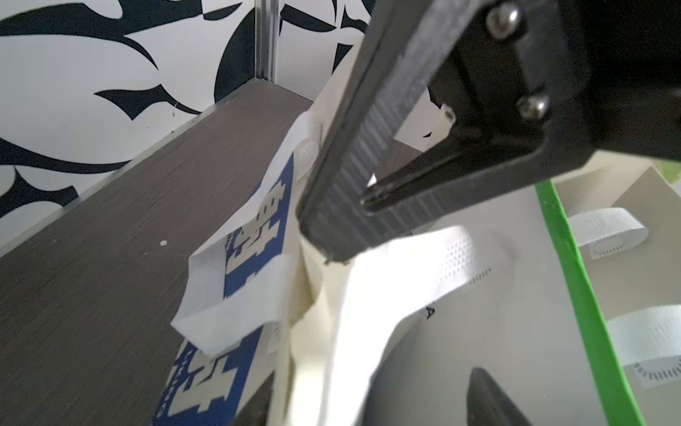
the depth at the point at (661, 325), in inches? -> 5.5 in
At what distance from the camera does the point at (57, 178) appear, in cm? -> 39.0 cm
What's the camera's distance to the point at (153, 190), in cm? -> 42.6 cm
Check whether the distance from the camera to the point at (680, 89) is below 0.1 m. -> yes
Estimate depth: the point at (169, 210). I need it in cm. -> 41.1 cm
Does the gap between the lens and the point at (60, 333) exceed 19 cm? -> yes
